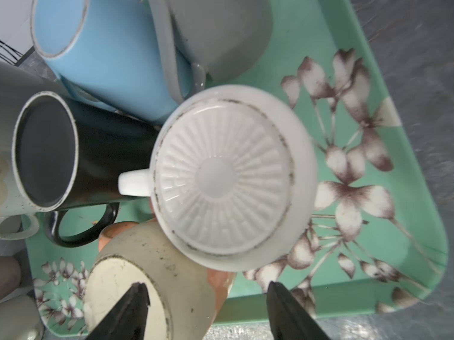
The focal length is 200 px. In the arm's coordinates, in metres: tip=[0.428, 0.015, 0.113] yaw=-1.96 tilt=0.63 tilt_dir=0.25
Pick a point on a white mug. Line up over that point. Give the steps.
White mug: at (225, 180)
Spot straight below the gripper: (246, 241)
Error right in the image ≈ 0.009 m, after correcting for the viewing angle (in raw pixels, the point is left of the landing spot)
Error up in the image ≈ 0.050 m
Image right, in the arm's axes = (cos(yaw), sin(yaw)) = (cos(-1.96), sin(-1.96)) = (-0.379, -0.925)
Image up, in the arm's axes = (-sin(yaw), cos(yaw)) = (0.925, -0.379)
Move = error right * image right + error up * image up = 0.009 * (-0.379, -0.925) + 0.050 * (0.925, -0.379) = (0.043, -0.027) m
New position = tip + move = (0.428, 0.015) + (0.043, -0.027) = (0.471, -0.012) m
Distance to move = sqrt(0.043^2 + (-0.027)^2) = 0.051 m
Already lined up (within 0.02 m)? 0.051 >= 0.02, so no
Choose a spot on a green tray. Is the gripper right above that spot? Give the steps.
Green tray: at (424, 280)
Spot straight below the gripper: (246, 241)
Error right in the image ≈ 0.114 m
Error up in the image ≈ -0.008 m
Image right, in the arm's axes = (cos(yaw), sin(yaw)) = (cos(-1.96), sin(-1.96)) = (-0.379, -0.925)
Image up, in the arm's axes = (-sin(yaw), cos(yaw)) = (0.925, -0.379)
Move = error right * image right + error up * image up = 0.114 * (-0.379, -0.925) + (-0.008) * (0.925, -0.379) = (-0.051, -0.102) m
New position = tip + move = (0.428, 0.015) + (-0.051, -0.102) = (0.377, -0.087) m
Distance to move = sqrt((-0.051)^2 + (-0.102)^2) = 0.114 m
Lined up (within 0.02 m)? 0.114 >= 0.02, so no
